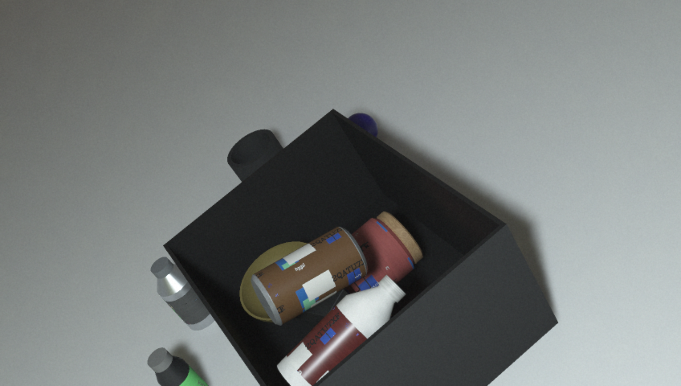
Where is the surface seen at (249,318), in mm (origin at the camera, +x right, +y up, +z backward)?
(-131, -180, -1274)

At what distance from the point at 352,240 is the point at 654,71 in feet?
1.749

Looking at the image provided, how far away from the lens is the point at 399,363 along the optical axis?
3.026 feet

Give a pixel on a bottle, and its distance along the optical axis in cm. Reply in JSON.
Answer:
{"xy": [173, 370], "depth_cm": 114.4}

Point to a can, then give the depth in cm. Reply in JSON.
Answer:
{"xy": [309, 275], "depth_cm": 98.9}

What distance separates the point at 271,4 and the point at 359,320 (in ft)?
4.071

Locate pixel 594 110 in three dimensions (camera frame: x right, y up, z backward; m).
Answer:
(0.356, 0.115, -1.243)

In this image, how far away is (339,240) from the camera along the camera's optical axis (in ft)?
3.308

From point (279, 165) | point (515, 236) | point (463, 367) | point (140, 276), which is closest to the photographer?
point (463, 367)

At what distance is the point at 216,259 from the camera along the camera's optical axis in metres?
1.240

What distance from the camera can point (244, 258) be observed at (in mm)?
1261

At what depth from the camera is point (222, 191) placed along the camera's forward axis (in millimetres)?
1556

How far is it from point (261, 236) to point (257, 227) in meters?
0.016

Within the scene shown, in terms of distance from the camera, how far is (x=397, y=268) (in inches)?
44.48

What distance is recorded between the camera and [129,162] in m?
1.806

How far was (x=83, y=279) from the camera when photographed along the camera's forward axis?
1.569m

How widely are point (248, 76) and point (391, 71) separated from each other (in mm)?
375

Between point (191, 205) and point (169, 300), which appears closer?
point (169, 300)

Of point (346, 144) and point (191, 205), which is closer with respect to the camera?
point (346, 144)
